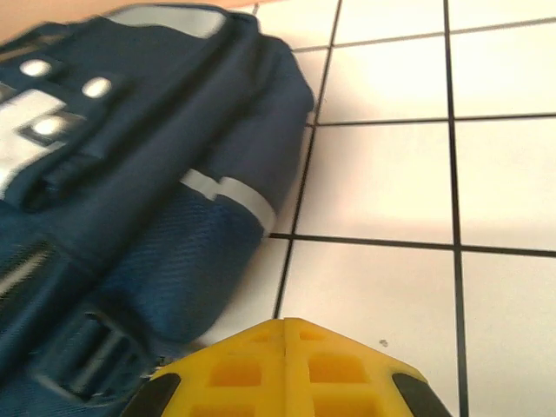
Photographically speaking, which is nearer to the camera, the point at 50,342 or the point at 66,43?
the point at 50,342

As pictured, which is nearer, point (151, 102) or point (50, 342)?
point (50, 342)

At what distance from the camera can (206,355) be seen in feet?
0.231

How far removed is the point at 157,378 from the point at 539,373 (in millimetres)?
177

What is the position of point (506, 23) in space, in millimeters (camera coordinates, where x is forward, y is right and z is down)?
(276, 186, -153)

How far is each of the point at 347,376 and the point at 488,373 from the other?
0.133m

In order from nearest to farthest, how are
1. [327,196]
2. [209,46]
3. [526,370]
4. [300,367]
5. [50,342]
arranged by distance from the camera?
[300,367] < [50,342] < [526,370] < [209,46] < [327,196]

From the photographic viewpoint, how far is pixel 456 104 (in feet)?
0.815

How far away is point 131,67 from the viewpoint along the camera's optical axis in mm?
210

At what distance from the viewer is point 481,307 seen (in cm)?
17.7

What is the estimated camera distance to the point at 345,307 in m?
0.197

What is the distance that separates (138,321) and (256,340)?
0.302ft

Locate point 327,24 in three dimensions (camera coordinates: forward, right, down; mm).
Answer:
(343, 50, -189)

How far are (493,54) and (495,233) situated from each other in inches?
6.17

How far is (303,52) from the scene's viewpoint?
329 millimetres

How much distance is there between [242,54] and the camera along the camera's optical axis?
21.3 centimetres

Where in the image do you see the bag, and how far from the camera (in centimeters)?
(130, 173), 16.5 centimeters

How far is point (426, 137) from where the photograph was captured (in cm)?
24.1
